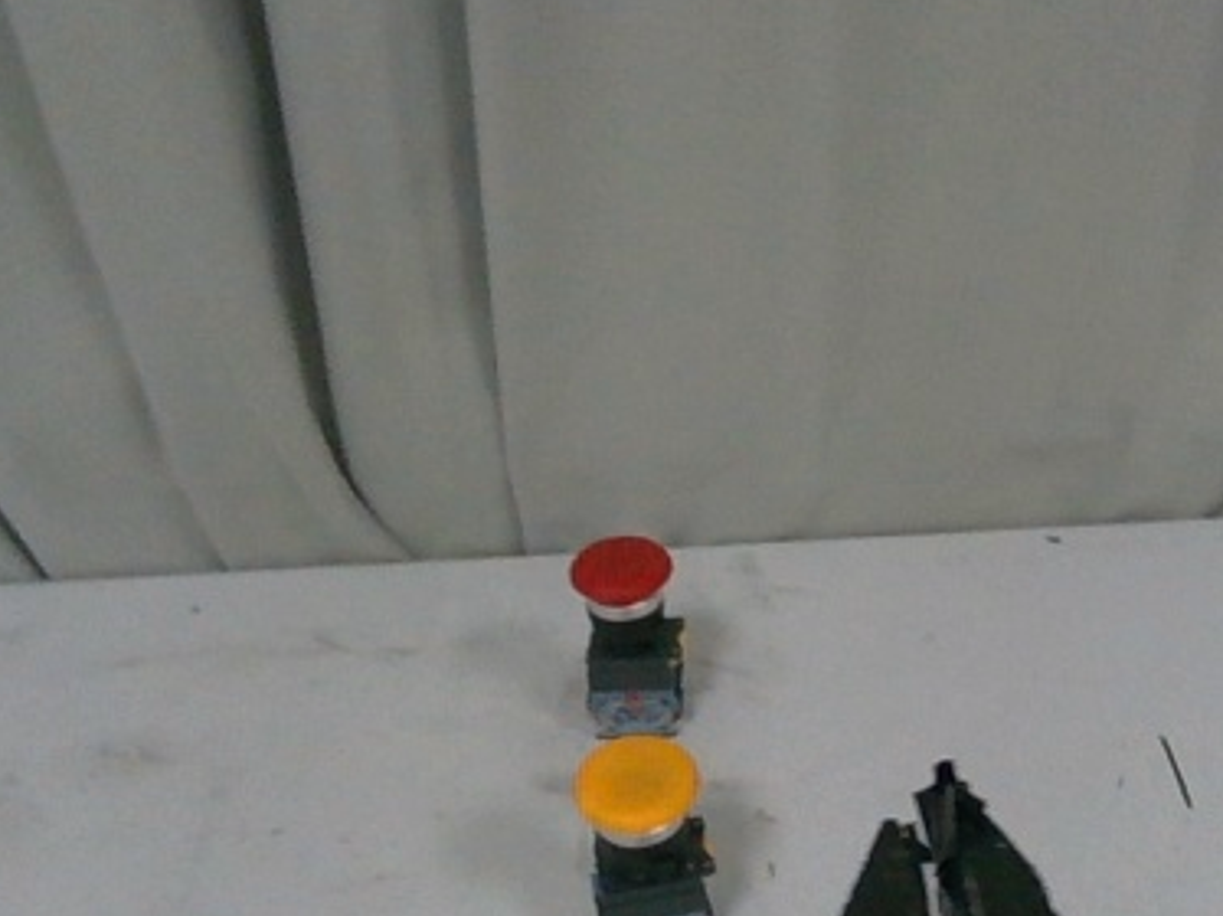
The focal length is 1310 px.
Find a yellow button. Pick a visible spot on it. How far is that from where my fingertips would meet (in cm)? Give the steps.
Where the fingertips would meet: pixel (873, 845), depth ≈ 10.0 cm
Yellow button: pixel (642, 780), depth ≈ 39.1 cm
Forward = object depth - fingertip depth = 39.1 - 10.0 = 29.1 cm
Right of the fingertips ≈ -4.6 cm
Down from the fingertips ≈ 4.6 cm
Straight-line distance = √(forward² + right² + down²) = √(29.1² + (-4.6)² + 4.6²) = 29.8 cm
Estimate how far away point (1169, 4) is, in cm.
45.4
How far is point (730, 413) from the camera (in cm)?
56.1
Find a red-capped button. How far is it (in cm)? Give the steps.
Position in the image: (619, 570)
Edges: (570, 574), (668, 574)
Span in the image = 668 - 570 = 98 px
Actual span ≈ 3.6 cm
Depth = focal length × actual span / span in the image = 1310 × 3.6 / 98 = 48.1 cm
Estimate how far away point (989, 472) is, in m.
0.593
